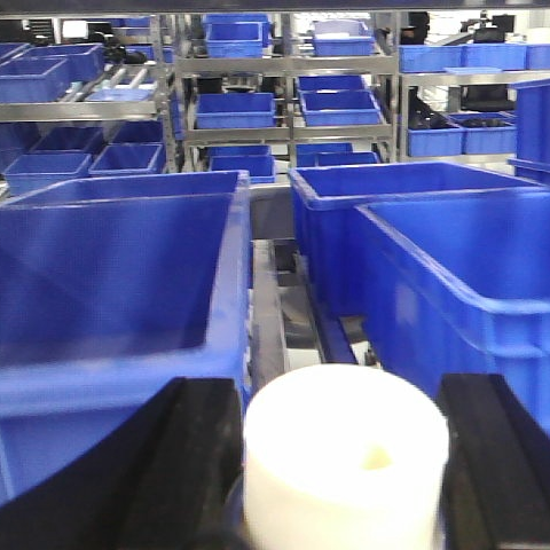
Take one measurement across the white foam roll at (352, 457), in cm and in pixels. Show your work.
Actual size ~ 3.3 cm
Edges: (246, 457), (447, 457)
Size in the image = 447 - 246 = 201 px
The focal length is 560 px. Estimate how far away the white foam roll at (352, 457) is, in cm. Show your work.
Depth = focal length * actual size / size in the image = 560 * 3.3 / 201 = 9.2 cm
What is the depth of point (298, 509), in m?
0.09
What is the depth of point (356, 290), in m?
0.76
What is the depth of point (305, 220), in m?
0.80
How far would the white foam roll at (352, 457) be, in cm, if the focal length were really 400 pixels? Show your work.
Depth = focal length * actual size / size in the image = 400 * 3.3 / 201 = 6.6 cm
